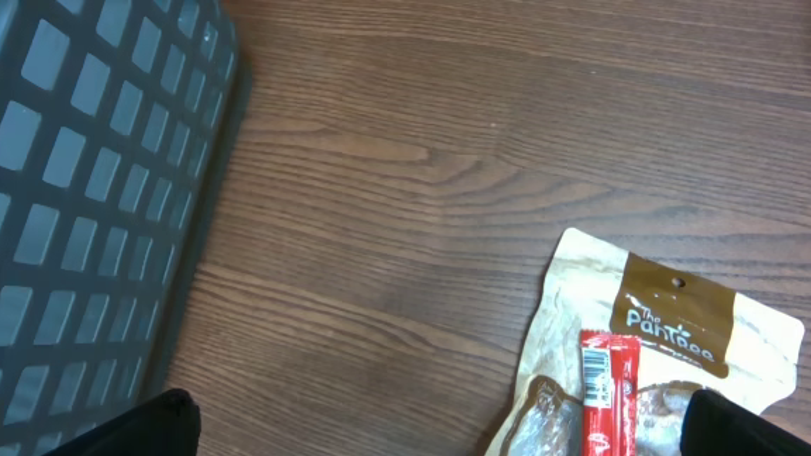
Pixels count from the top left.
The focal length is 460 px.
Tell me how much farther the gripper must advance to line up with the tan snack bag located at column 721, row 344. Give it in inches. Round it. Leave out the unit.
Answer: 6
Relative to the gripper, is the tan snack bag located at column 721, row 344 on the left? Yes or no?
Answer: No.
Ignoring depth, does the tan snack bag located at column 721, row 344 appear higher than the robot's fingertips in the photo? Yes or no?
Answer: Yes.
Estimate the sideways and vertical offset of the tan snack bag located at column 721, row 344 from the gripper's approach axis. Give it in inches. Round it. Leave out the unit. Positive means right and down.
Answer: [7, 4]
